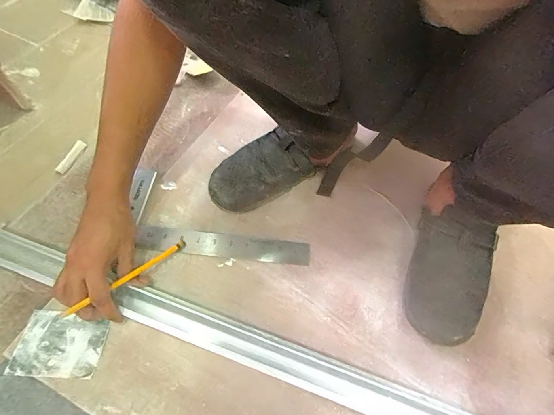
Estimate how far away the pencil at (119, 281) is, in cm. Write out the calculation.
Edge pixels: (63, 317), (184, 241)
True span across the view ≈ 19.4 cm
Span in the image = sqrt((184 - 63)^2 + (317 - 241)^2) = 143 px
Focal length ≈ 320 px
Depth = focal length * true span / span in the image = 320 * 19.4 / 143 = 43.4 cm
